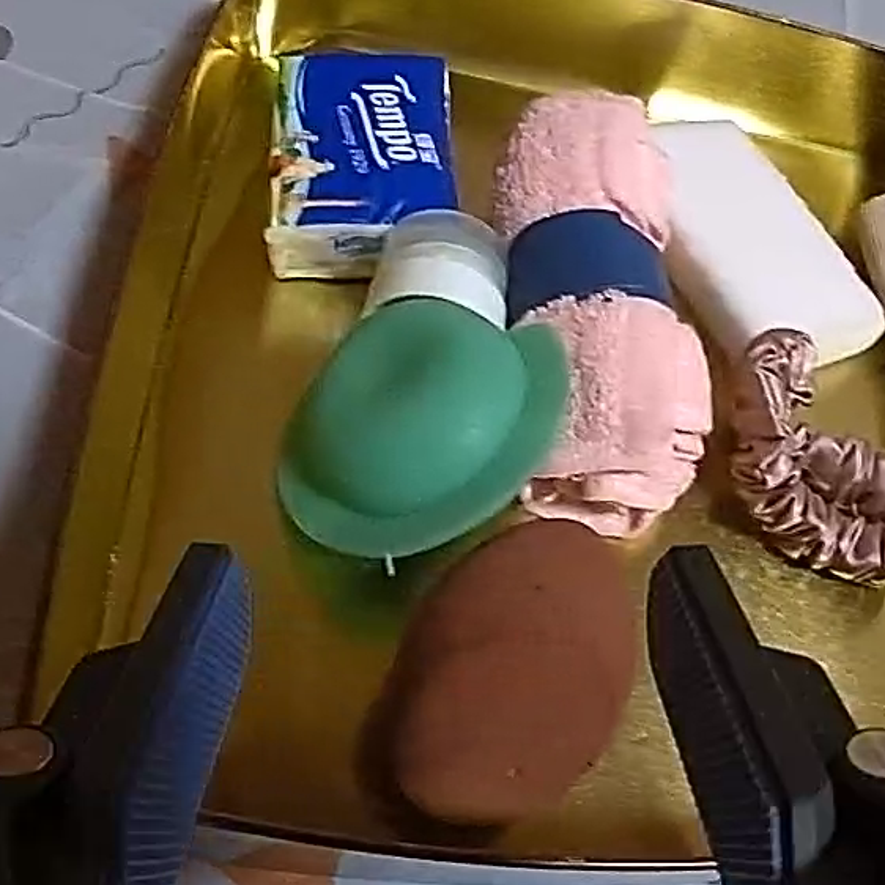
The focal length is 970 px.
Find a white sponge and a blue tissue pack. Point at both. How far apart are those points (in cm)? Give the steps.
White sponge: pixel (759, 238), depth ≈ 28.8 cm
Blue tissue pack: pixel (366, 151), depth ≈ 27.2 cm
Difference in the image plane ≈ 12.2 cm
Depth difference = 28.8 − 27.2 = 1.6 cm
Total distance = √(difference in the image plane² + depth difference²) = √(12.2² + 1.6²) = 12.3 cm
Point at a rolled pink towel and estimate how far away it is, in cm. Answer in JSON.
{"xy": [602, 293], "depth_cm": 23.8}
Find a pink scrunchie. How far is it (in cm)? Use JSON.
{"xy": [838, 490], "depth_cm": 24.3}
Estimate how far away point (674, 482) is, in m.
0.229
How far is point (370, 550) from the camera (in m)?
0.207
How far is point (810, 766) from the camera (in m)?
0.075
